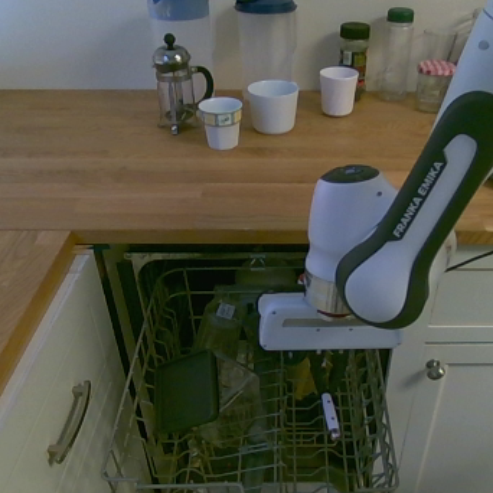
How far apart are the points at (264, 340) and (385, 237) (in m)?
0.275
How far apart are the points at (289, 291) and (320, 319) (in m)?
0.058
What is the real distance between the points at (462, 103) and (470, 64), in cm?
4.2
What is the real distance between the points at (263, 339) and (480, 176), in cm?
37.1
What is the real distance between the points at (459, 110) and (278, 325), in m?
0.367
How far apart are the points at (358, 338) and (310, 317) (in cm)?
7.4
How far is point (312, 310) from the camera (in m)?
0.754
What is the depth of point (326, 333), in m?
0.776
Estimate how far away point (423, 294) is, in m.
0.574
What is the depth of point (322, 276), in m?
0.707
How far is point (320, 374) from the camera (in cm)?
82.3
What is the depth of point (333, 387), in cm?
83.7
